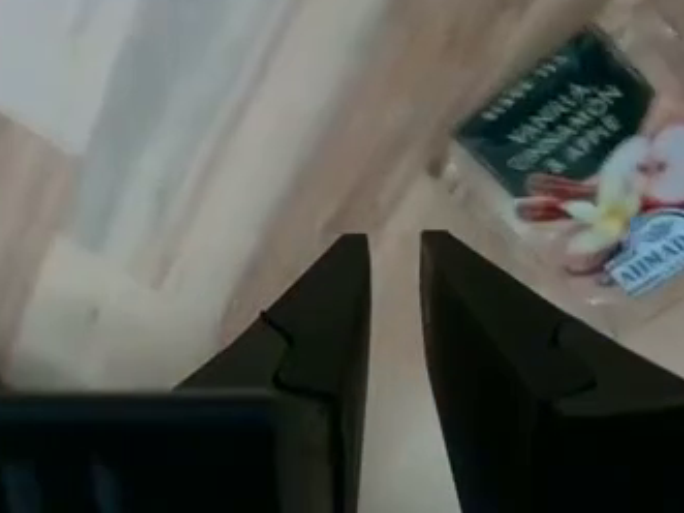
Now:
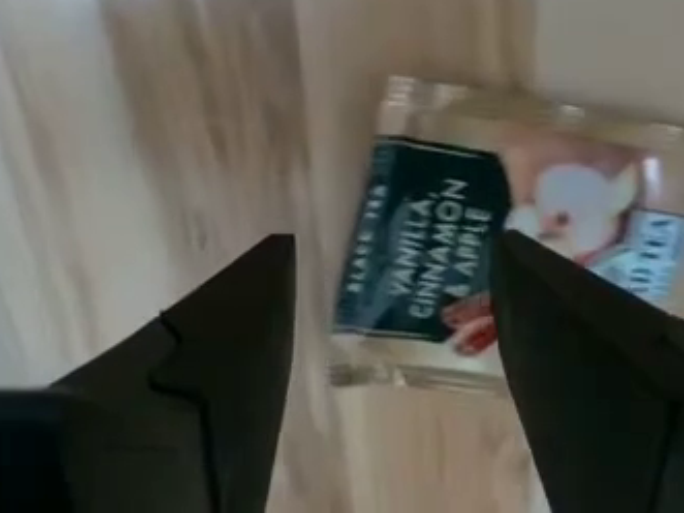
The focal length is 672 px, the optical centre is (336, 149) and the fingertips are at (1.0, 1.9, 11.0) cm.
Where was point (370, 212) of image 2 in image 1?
[543, 71]
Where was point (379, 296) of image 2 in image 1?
[499, 134]
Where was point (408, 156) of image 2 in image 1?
[599, 50]
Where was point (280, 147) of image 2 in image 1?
out of view
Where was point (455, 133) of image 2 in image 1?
[641, 58]
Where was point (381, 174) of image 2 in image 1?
[571, 51]
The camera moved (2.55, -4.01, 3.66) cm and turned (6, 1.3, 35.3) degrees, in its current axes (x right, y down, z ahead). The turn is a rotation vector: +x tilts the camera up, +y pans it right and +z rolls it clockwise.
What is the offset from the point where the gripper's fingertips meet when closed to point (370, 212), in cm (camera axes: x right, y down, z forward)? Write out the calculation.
Same point in image 1: (543, 71)
Lens distortion: small
With the camera's turn undone = (543, 71) rotated by (-6, -1.3, -35.3) degrees = (464, 39)
Disparity in y = 39 - 212 = -173 px
Pixels from centre = 39 - 149 = -110 px
Depth = (focal length * move down - pixels from centre * move ahead) / disparity = (672 * (-4.01) - (-110) * 3.66) / (-173) = (-2694.72 - (-402.6)) / (-173) = -2292.12 / (-173) = 13.2 cm
Right of the camera = (x - centre x) * depth / focal length = (370 - 336) * 13.2 / 672 = 0.7 cm
Down from the camera = (y - centre y) * depth / focal length = (212 - 149) * 13.2 / 672 = 1.2 cm
From the fingertips = (right, down, depth) - fingertips = (0.7, 1.2, 13.2) - (1.0, 1.9, 11.0) = (-0.3, -0.7, 2.2) cm
Is that point where the fingertips would close? no
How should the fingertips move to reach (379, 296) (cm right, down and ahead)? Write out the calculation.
Same point in image 1: (499, 134)
Lens distortion: small
With the camera's turn undone = (499, 134) rotated by (-6, -1.3, -35.3) degrees = (466, 114)
Disparity in y = 114 - 296 = -182 px
Pixels from centre = 114 - 149 = -35 px
Depth = (focal length * move down - pixels from centre * move ahead) / disparity = (672 * (-4.01) - (-35) * 3.66) / (-182) = (-2694.72 - (-128.1)) / (-182) = -2566.62 / (-182) = 14.1 cm
Right of the camera = (x - centre x) * depth / focal length = (379 - 336) * 14.1 / 672 = 0.9 cm
Down from the camera = (y - centre y) * depth / focal length = (296 - 149) * 14.1 / 672 = 3.1 cm
From the fingertips = (right, down, depth) - fingertips = (0.9, 3.1, 14.1) - (1.0, 1.9, 11.0) = (-0.1, 1.2, 3.1) cm
Is that point where the fingertips would close? no
